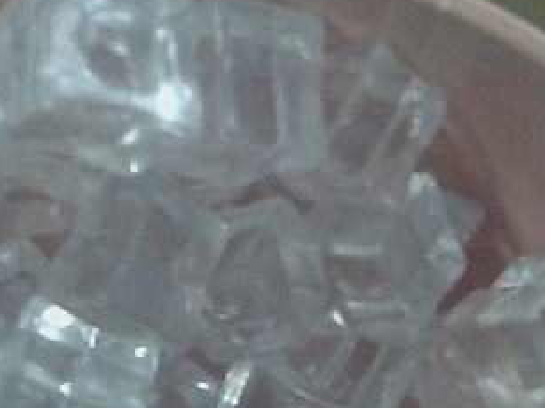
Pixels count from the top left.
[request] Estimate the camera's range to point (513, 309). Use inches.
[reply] About 5.4 in.
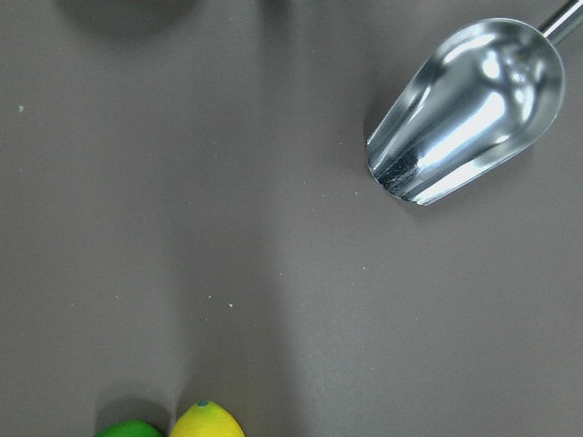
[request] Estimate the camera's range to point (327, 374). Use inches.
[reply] About 14.2 in.
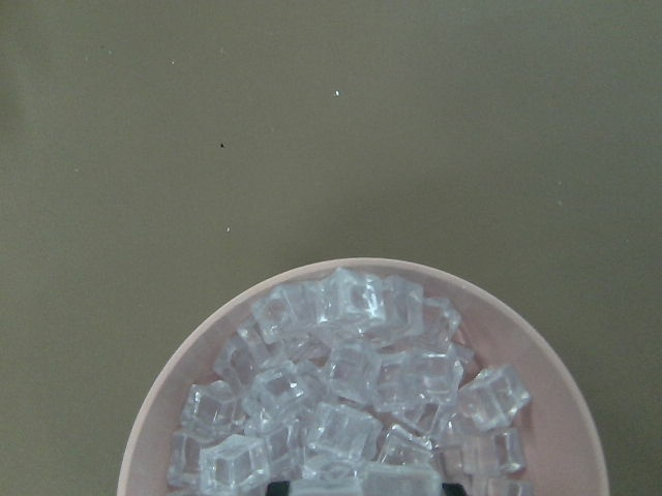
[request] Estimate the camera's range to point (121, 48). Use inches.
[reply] About 12.3 in.
